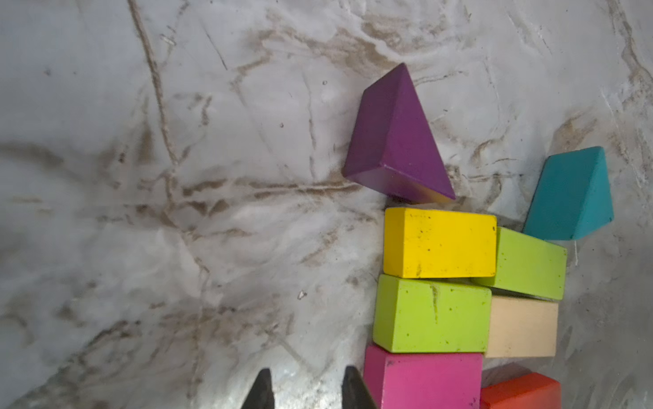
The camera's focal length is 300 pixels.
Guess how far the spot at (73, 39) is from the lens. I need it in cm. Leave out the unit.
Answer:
9.6
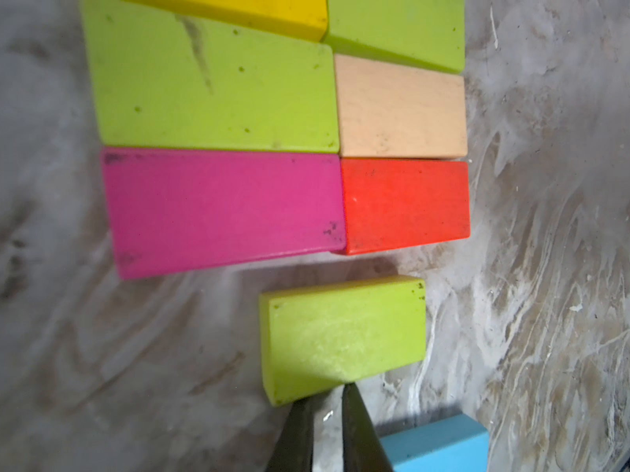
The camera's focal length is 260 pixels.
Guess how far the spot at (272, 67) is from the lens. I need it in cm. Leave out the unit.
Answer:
7.4
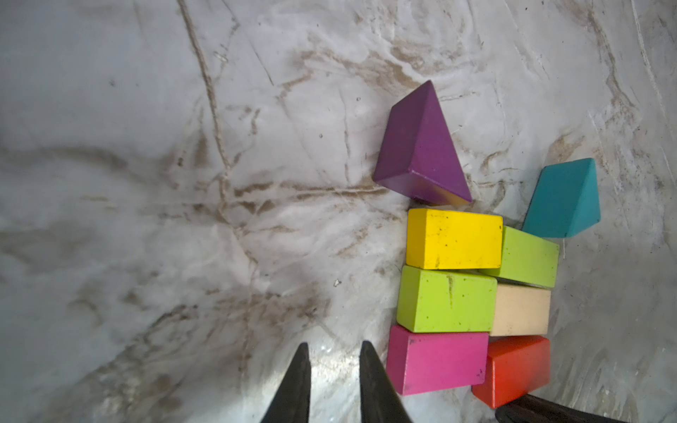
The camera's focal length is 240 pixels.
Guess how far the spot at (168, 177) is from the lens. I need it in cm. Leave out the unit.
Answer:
9.3
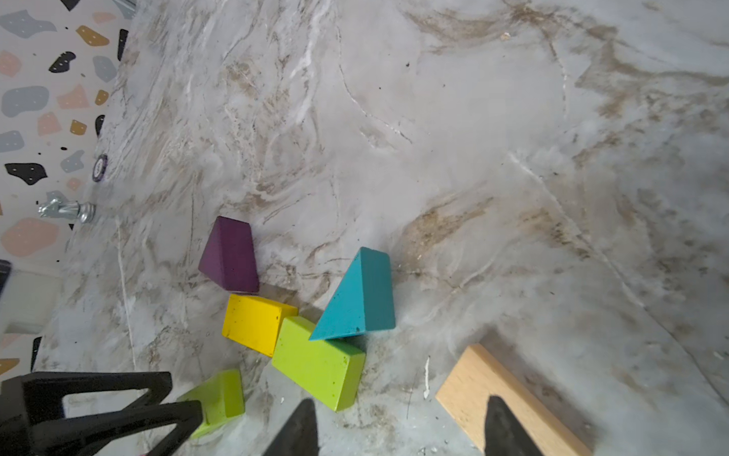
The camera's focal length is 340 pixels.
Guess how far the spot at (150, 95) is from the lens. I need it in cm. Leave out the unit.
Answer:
48.3
